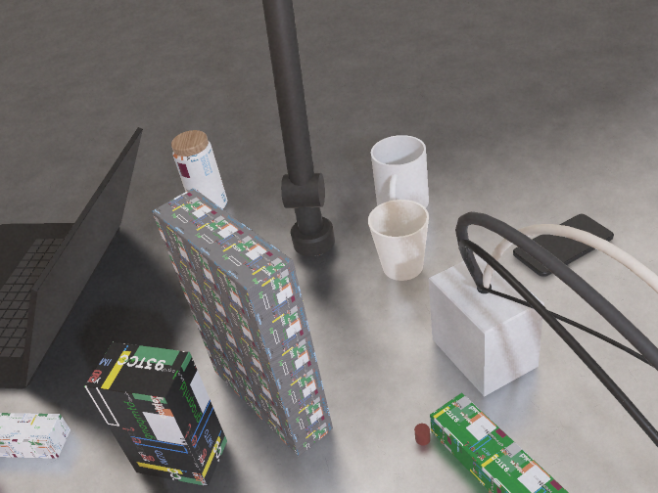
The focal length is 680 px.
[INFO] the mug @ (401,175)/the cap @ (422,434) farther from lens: The mug.
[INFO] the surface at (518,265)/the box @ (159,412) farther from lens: The surface at (518,265).
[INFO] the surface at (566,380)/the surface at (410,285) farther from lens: The surface at (410,285).
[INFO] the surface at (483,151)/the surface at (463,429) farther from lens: The surface at (483,151).
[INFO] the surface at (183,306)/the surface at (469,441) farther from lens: The surface at (183,306).
